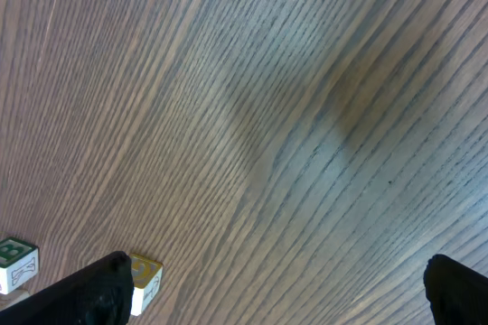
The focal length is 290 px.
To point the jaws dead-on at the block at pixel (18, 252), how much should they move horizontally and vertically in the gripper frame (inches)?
In the gripper's own frame, pointing the fingers straight at the block at pixel (18, 252) calls for a shift of 9.4 in left and 4.3 in down.
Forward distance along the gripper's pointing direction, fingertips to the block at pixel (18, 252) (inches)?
5.0 in or so.
